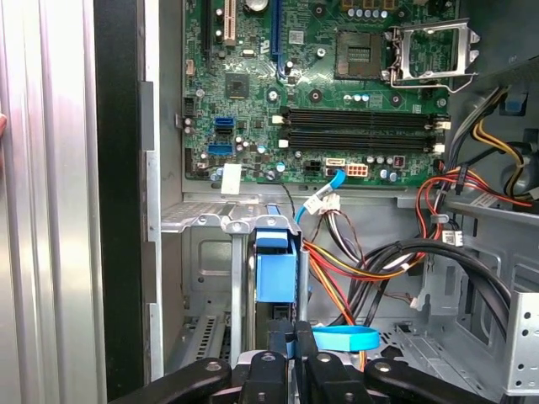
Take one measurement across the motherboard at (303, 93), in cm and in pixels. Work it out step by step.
True size ≈ 24.6 cm
Endpoints: (184, 93), (447, 93)
Size in pixels = 447 - 184 = 263 px
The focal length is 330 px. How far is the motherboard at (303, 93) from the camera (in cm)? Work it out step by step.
Depth = focal length * true size / size in pixels = 330 * 24.6 / 263 = 30.9 cm
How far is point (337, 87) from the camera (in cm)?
30.9
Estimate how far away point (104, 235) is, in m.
0.158
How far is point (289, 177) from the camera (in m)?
0.315
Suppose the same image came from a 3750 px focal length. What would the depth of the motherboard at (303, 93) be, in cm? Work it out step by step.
Depth = focal length * true size / size in pixels = 3750 * 24.6 / 263 = 350.8 cm
